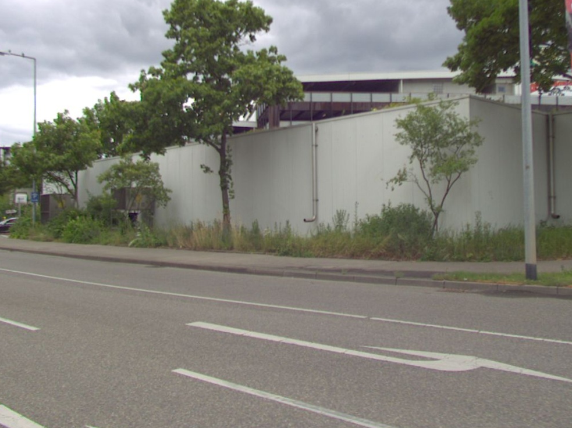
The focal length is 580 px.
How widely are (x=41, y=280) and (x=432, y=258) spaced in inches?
384

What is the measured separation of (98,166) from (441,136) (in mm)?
24282

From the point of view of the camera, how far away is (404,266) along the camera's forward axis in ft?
46.6

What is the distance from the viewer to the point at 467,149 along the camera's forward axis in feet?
53.9

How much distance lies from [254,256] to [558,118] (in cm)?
1120

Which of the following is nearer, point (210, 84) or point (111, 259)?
point (111, 259)

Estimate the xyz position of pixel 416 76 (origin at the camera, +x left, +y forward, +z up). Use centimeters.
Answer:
(-1628, 7145, 1660)

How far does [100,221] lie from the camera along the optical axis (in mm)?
31959

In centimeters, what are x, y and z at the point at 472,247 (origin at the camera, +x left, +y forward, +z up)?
(-495, 1548, -85)

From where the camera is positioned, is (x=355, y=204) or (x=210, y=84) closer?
(x=355, y=204)

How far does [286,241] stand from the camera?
18334 mm

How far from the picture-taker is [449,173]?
16714 mm

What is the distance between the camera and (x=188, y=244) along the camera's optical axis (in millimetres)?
21727

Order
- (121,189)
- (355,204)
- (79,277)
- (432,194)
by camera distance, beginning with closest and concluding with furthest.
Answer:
1. (79,277)
2. (432,194)
3. (355,204)
4. (121,189)

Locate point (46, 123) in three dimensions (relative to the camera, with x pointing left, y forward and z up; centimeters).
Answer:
(1292, 3112, 477)

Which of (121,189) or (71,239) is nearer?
(121,189)

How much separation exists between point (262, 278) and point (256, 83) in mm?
8983

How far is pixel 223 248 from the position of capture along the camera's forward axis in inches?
798

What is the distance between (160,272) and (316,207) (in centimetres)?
700

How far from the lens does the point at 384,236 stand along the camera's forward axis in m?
16.5

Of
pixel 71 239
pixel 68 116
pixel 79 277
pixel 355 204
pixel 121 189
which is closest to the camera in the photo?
pixel 79 277

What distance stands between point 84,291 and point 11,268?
775cm

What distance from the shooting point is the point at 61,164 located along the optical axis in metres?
31.7
